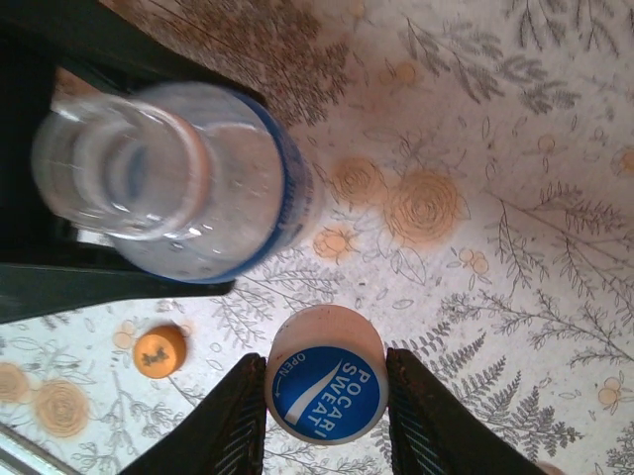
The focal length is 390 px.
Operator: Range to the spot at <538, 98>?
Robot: Maybe 8.4 inches.
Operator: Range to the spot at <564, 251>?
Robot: Maybe 8.6 inches.
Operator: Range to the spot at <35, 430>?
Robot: Maybe 10.0 inches.
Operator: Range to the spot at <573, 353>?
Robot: Maybe 8.7 inches.
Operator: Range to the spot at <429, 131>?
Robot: Maybe 8.7 inches.
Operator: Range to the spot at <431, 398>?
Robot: Maybe 2.6 inches.
